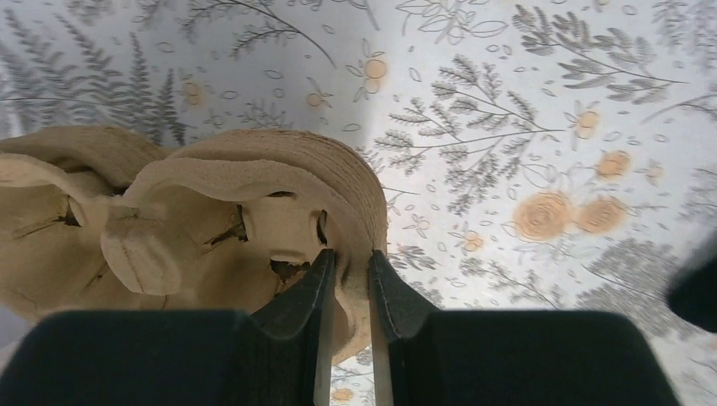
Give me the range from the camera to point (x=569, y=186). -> approx. 24.9 cm
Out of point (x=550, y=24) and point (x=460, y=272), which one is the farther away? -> point (x=460, y=272)
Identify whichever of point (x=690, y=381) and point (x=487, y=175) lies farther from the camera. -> point (x=690, y=381)
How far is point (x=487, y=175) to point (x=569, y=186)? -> approx. 5.8 cm
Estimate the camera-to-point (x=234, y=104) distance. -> approx. 23.2 cm
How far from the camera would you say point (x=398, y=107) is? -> approx. 22.9 cm
